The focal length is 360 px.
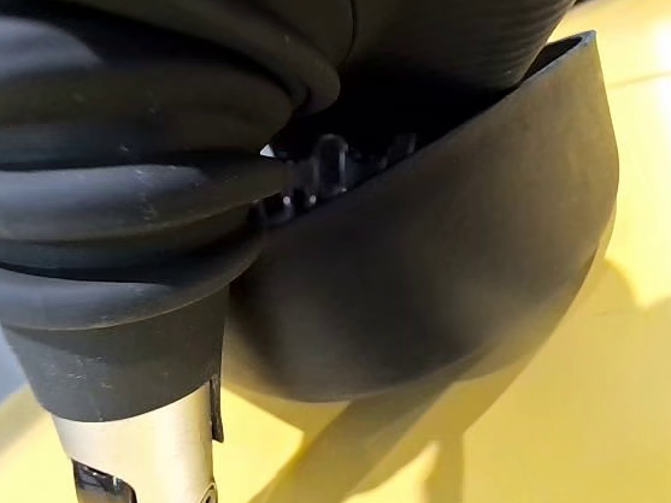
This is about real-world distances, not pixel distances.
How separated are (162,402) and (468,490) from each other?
97mm

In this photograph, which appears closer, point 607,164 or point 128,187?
point 128,187

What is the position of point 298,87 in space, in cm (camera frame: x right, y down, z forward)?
(-0.7, -2.8, 6.5)

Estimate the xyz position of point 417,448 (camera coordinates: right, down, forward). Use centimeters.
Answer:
(2.9, 7.1, 12.9)

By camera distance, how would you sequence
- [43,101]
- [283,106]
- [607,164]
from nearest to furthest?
[43,101]
[283,106]
[607,164]

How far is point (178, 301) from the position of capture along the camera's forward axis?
0.058 m

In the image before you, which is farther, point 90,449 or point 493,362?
point 493,362

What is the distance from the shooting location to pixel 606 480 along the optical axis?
98mm

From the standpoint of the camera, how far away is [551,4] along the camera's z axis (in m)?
0.074

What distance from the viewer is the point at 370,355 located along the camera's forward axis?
0.107m

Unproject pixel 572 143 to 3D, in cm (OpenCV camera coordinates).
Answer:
(7.2, -3.2, 11.9)

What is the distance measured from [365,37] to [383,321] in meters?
0.068

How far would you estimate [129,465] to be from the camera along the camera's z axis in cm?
6.8

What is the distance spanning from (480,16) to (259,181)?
51mm

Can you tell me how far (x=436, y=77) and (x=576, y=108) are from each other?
57mm

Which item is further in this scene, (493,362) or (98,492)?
(493,362)

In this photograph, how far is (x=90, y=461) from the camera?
0.219ft

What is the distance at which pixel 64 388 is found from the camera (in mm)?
59

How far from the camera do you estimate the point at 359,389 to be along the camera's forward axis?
0.370 feet

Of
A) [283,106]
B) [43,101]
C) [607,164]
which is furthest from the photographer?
[607,164]

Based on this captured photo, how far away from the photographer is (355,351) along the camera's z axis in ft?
0.346

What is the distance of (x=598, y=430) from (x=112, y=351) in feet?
0.428
